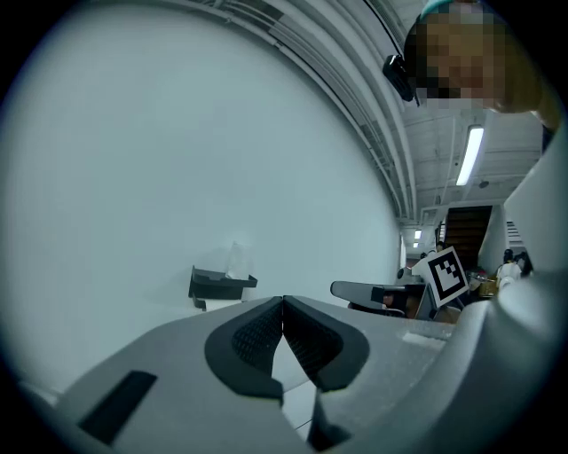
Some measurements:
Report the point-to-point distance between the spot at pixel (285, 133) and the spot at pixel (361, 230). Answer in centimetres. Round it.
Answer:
106 cm
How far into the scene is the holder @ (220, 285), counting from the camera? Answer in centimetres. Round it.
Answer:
32 cm
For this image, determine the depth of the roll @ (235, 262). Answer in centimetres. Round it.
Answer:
38 cm
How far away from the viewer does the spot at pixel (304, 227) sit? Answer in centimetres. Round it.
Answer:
66 cm
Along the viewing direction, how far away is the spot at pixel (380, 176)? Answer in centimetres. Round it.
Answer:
203 cm
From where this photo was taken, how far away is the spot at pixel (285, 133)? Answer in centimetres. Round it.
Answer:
62 cm
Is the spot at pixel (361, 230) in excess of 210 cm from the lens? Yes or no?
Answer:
No
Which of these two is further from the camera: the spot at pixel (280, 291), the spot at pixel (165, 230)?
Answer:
The spot at pixel (280, 291)
